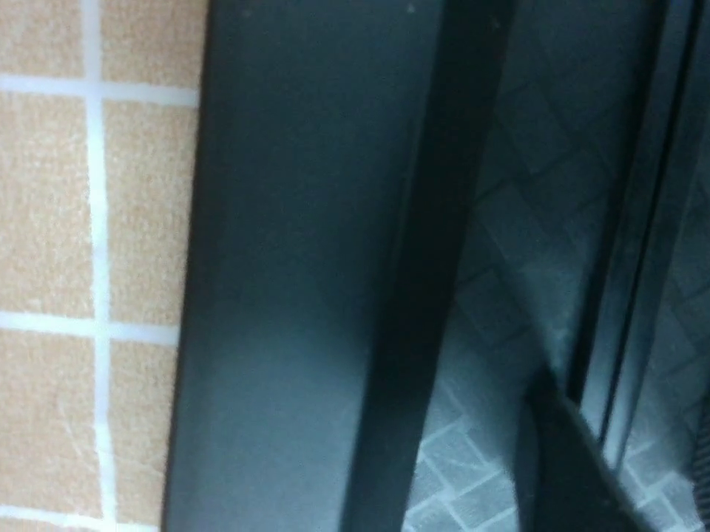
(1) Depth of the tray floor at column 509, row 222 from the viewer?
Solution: 10.2 cm, roughly.
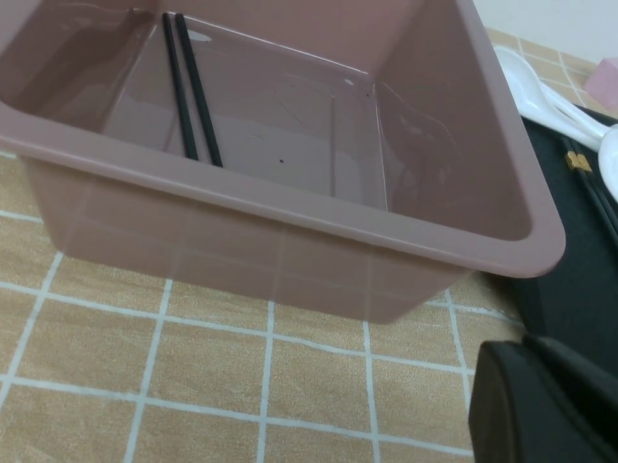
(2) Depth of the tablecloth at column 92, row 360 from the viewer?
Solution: 22.1 cm, roughly.
